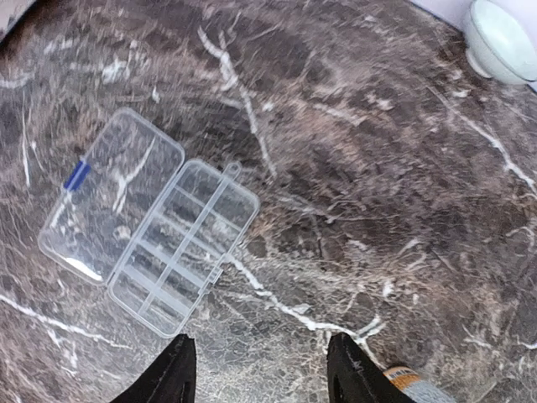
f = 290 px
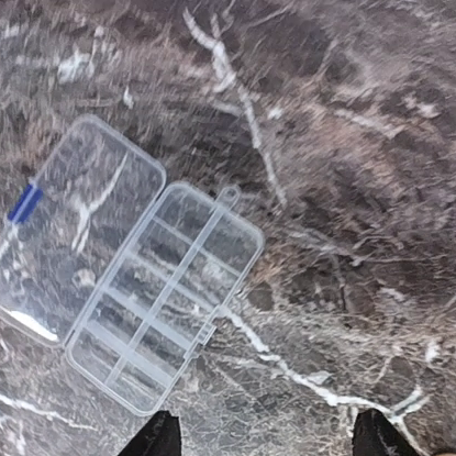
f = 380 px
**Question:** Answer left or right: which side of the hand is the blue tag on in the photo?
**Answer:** Left.

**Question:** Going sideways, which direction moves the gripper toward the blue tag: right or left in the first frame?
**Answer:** Left.

